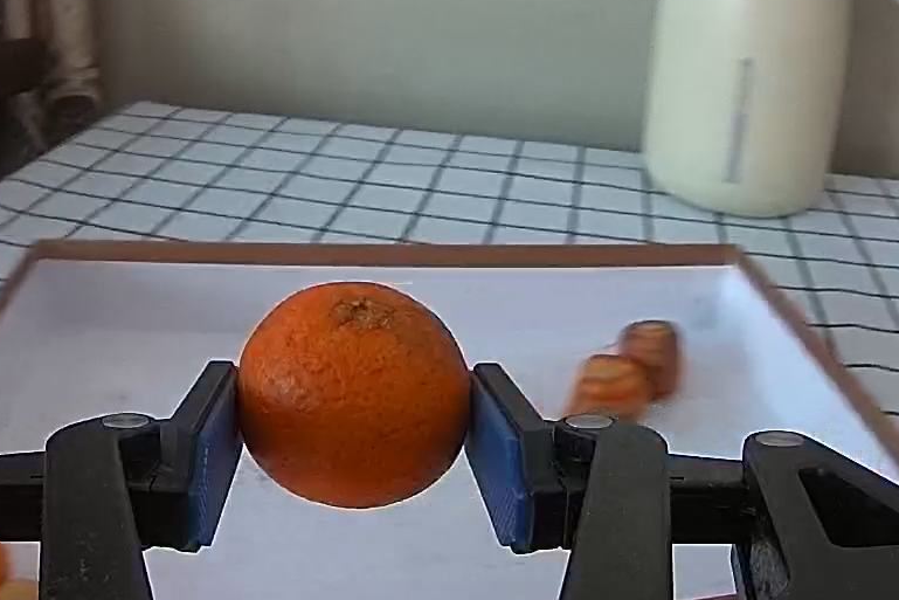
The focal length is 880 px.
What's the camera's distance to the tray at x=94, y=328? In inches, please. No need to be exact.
Approximately 16 in.
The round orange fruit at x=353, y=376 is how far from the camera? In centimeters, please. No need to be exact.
Approximately 13 cm.
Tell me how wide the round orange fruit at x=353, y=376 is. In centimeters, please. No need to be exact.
Approximately 4 cm.
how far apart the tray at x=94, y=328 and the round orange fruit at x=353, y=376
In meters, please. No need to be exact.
Approximately 0.30 m.
